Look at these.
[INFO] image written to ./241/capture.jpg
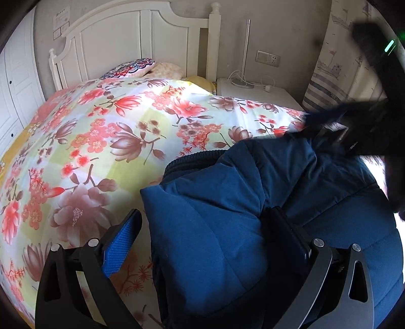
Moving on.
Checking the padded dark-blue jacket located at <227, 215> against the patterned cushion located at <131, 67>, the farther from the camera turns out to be the patterned cushion.
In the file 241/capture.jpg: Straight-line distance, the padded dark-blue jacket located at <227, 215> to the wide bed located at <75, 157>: 20 centimetres.
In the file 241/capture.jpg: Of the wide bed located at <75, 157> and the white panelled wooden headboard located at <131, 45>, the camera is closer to the wide bed.
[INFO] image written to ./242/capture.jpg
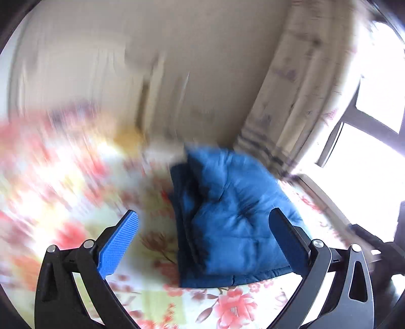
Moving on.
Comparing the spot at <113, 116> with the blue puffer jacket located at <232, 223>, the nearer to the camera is the blue puffer jacket located at <232, 223>.
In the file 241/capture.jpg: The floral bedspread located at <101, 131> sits 19 centimetres from the camera.
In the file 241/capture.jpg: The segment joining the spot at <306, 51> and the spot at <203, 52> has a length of 74 centimetres.
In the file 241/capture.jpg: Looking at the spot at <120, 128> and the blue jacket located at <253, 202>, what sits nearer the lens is the blue jacket located at <253, 202>.
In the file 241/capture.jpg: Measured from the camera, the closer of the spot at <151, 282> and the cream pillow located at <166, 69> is the spot at <151, 282>.
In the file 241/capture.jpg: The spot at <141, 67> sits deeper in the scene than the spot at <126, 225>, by 56 centimetres.
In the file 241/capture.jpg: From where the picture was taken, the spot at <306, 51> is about 69 centimetres away.
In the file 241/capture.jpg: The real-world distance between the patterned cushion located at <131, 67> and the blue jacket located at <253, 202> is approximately 85 centimetres.
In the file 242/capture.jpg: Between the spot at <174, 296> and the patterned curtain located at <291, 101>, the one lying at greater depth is the patterned curtain located at <291, 101>.
